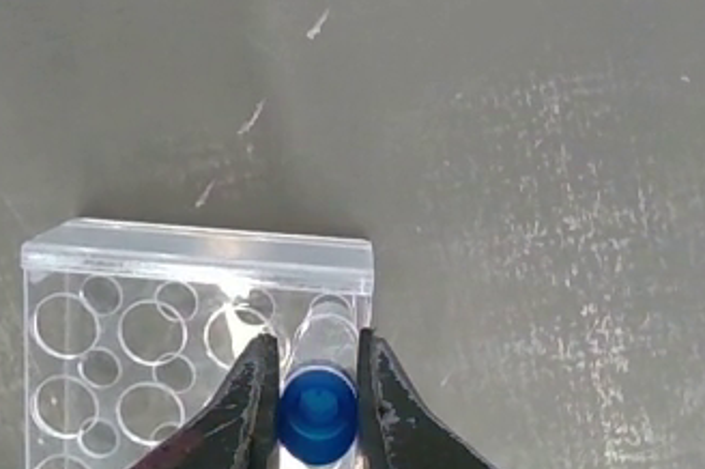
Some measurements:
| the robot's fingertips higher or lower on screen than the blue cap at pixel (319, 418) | Higher. |
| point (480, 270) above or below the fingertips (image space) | Above. |
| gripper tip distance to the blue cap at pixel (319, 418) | 0.021 metres. |
